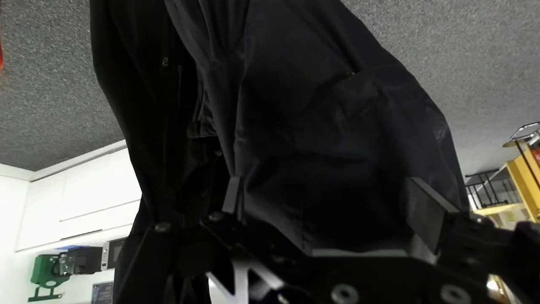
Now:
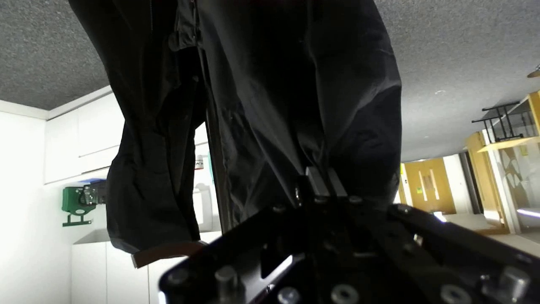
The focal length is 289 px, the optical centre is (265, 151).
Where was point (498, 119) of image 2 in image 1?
[481, 185]
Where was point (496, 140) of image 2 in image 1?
[482, 206]
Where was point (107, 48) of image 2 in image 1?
[131, 123]
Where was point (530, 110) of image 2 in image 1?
[509, 177]
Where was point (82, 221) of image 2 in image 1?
[51, 295]
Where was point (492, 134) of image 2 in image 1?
[478, 199]
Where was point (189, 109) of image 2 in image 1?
[209, 186]
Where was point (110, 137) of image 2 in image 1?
[97, 200]
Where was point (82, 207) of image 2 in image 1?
[54, 278]
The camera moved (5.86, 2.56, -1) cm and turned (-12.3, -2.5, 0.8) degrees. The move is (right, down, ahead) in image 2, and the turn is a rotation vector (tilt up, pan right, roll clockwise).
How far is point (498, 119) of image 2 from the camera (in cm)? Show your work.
Match in image 1: (481, 185)
Lens distortion: small
With the camera's turn undone = (481, 185) rotated by (12.3, 2.5, -0.8) degrees = (501, 120)
Shift in x = 501 − 498 = 3 px, too small to triangulate
Estimated depth ≈ 675.1 cm
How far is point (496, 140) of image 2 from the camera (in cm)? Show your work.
Match in image 1: (482, 206)
Lens distortion: small
With the camera's turn undone = (482, 206) rotated by (12.3, 2.5, -0.8) degrees = (499, 141)
Shift in x = 499 − 496 = 3 px, too small to triangulate
Estimated depth ≈ 735.6 cm
